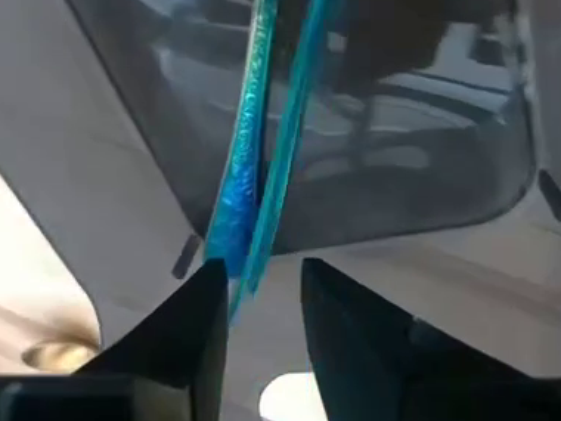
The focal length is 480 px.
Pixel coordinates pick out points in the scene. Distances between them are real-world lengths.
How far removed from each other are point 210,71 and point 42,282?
0.156 meters

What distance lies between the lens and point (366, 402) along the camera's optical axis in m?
0.075

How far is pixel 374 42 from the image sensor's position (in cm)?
14.5

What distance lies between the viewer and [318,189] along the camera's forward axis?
0.178 meters

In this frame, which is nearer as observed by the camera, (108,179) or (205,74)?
(205,74)

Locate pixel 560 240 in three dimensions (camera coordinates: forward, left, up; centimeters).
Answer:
(17.5, -9.5, -1.0)

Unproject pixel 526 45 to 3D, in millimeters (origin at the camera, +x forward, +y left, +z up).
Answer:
(142, -69, 47)

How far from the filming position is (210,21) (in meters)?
0.150

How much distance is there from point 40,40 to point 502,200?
0.561ft

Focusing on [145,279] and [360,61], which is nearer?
[360,61]

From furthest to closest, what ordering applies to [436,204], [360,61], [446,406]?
[436,204] → [360,61] → [446,406]

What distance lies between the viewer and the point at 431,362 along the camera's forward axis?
2.56 inches

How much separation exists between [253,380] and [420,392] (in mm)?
212

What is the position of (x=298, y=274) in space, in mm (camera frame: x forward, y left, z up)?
(206, -7, -27)

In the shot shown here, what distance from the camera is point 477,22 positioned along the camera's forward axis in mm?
140

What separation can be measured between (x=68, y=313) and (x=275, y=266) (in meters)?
0.127

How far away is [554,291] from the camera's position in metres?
0.187

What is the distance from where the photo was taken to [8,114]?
0.599 feet

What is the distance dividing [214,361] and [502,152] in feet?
0.414

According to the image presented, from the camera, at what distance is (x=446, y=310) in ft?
0.661

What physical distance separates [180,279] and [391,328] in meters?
0.162

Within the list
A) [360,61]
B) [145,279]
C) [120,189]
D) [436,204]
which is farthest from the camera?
[145,279]

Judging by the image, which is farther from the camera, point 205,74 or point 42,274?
point 42,274
